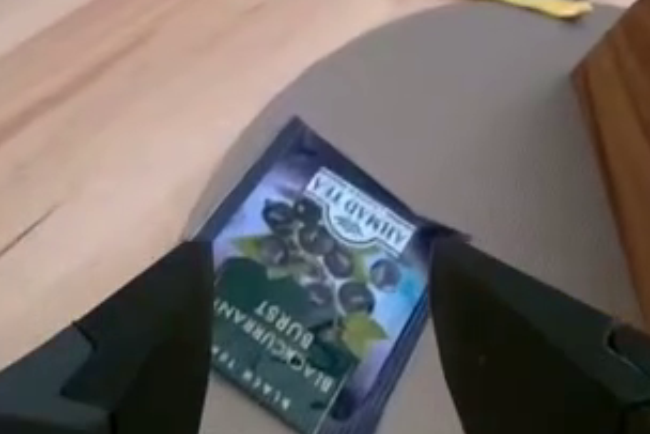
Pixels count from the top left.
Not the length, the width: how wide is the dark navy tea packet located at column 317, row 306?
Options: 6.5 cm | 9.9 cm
6.5 cm
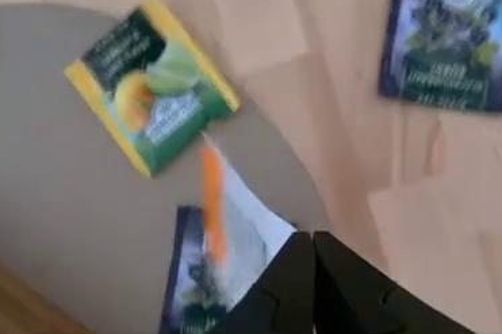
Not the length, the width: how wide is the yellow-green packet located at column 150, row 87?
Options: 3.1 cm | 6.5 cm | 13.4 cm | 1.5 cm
6.5 cm
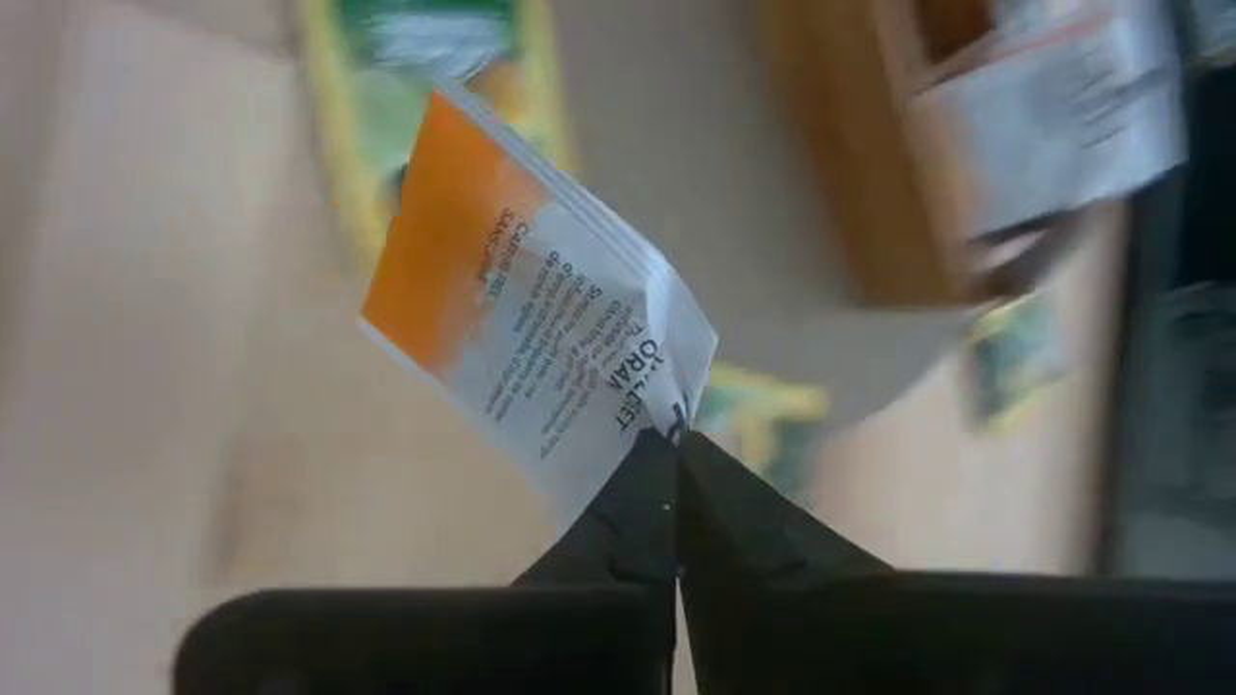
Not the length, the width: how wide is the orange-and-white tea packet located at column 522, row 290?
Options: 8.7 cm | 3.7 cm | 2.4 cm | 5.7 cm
5.7 cm
